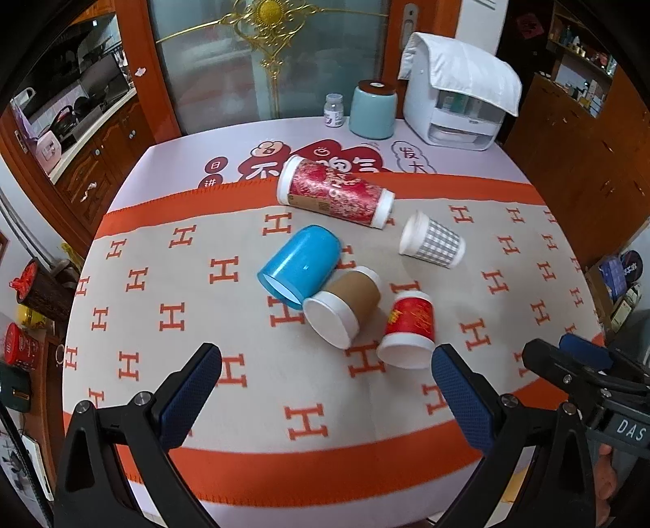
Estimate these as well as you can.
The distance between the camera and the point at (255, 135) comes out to 54 cm.
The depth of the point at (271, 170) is 46 cm.
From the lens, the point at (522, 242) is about 39 cm away.
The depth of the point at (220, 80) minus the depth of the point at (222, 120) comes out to -12 cm.
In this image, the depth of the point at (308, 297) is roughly 29 cm.
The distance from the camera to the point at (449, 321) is 32 cm.
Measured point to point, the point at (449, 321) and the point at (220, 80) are 76 cm apart.
